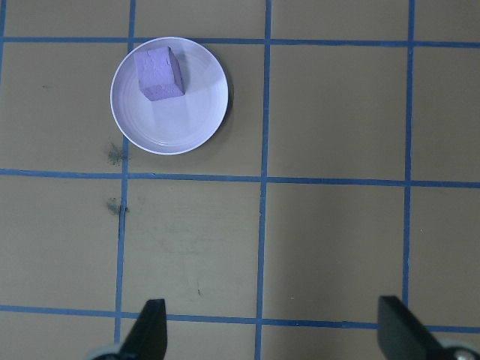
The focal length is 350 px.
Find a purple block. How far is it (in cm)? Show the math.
Position in the image: (157, 65)
Opposite edges: (154, 49), (163, 98)
Size in pixels = √((163 - 154)² + (98 - 49)²) = 50 px
Physical size ≈ 7.8 cm
Distance = focal length × physical size / size in pixels = 350 × 7.8 / 50 = 54.6 cm
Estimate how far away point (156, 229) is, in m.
0.595
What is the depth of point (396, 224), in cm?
57.8
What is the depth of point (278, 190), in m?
0.589
